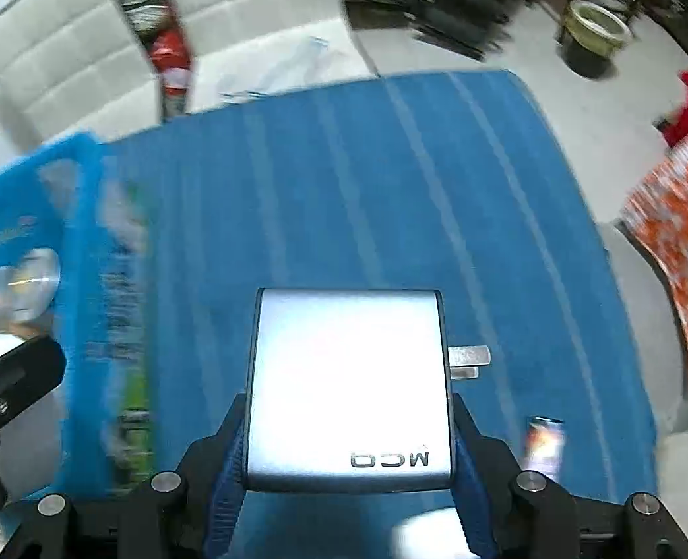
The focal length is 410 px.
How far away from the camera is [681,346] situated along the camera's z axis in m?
0.517

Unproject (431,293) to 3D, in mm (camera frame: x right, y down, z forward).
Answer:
(25, 4, 114)

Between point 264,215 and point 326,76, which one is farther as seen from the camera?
point 326,76

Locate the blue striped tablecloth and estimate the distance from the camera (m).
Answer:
(383,219), 0.317 m

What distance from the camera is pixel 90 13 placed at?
26.40 inches

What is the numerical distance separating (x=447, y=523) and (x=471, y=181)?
0.262m

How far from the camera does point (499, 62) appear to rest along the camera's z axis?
137.5 centimetres

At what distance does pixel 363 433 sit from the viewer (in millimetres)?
94

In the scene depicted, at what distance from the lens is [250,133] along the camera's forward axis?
0.363 metres

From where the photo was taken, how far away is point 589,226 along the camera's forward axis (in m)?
0.300

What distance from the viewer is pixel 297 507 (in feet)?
0.805

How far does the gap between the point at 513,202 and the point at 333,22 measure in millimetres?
831

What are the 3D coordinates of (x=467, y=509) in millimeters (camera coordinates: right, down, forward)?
(28, 52, 78)

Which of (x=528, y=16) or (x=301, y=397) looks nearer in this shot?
(x=301, y=397)

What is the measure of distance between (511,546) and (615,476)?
0.854 ft

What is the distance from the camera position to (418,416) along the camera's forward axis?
0.096 metres

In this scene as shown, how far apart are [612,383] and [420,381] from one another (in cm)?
24.4

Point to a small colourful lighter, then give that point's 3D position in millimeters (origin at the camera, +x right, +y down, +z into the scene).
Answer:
[543, 443], at (136, 110, 237)

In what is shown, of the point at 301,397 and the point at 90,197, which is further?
the point at 90,197
